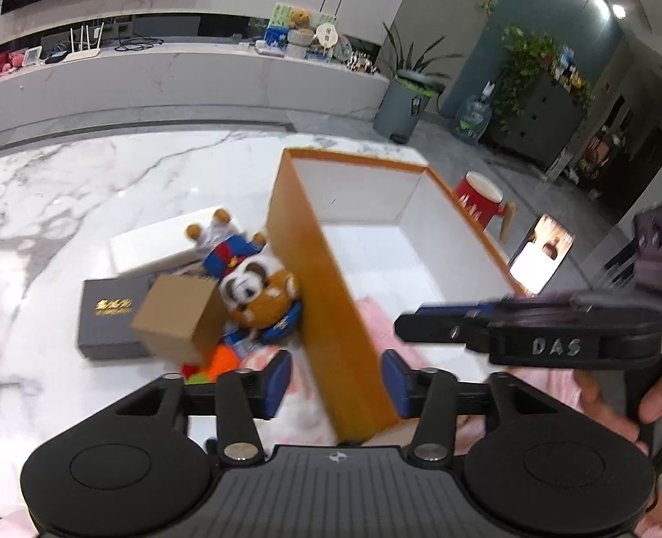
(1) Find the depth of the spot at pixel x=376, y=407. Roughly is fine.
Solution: 8 in
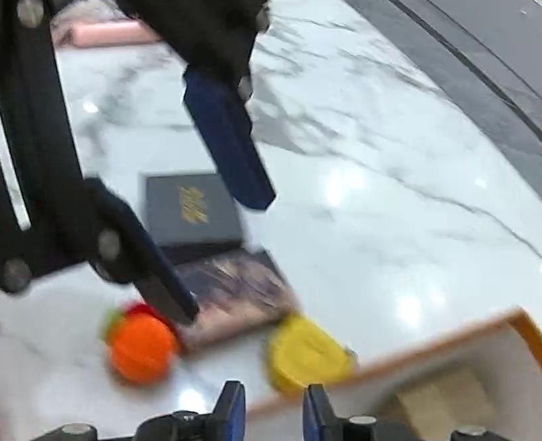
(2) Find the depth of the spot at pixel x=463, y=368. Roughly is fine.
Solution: 10 in
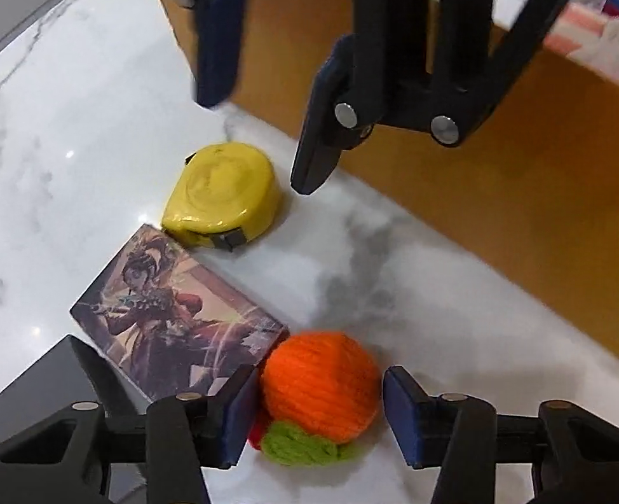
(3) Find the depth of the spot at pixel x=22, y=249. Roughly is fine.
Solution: 10 in
